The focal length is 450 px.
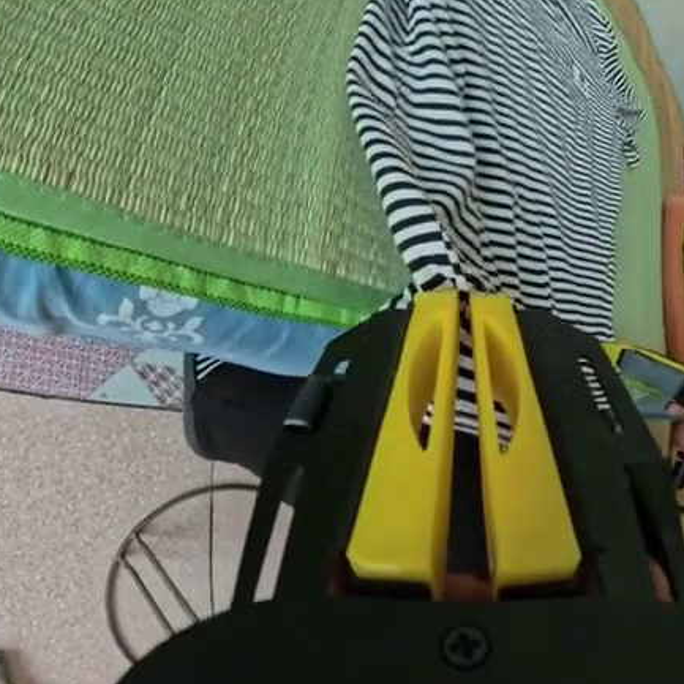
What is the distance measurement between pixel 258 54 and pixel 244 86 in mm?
31

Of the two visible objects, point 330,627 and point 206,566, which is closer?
point 330,627

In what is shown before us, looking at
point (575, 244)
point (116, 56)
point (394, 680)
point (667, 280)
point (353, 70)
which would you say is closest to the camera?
point (394, 680)

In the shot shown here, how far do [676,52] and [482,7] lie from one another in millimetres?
1513

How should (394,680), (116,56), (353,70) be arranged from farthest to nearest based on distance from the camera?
(353,70)
(116,56)
(394,680)

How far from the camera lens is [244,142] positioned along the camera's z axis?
27.4cm

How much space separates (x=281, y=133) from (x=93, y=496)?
0.96m

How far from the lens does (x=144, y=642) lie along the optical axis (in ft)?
3.19

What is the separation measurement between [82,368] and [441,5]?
937mm

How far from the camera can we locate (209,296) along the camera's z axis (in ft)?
0.87

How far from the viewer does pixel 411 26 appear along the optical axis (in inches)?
13.69

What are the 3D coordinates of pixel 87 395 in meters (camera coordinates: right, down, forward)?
(-0.563, 0.119, 0.921)

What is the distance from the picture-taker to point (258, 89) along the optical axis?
0.28 m

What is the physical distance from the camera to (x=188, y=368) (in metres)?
1.01

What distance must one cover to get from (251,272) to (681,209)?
1.31 metres

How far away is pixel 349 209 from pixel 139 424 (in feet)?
2.82

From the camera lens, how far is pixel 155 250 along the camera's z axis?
0.787 feet

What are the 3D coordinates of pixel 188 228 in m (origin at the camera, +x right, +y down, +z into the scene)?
(-0.090, -0.063, 0.251)

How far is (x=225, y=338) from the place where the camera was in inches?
12.61

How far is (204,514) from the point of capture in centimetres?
107.8

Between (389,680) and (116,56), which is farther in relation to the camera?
(116,56)

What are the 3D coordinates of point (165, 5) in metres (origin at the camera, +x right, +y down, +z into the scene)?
(-0.130, -0.209, 0.234)
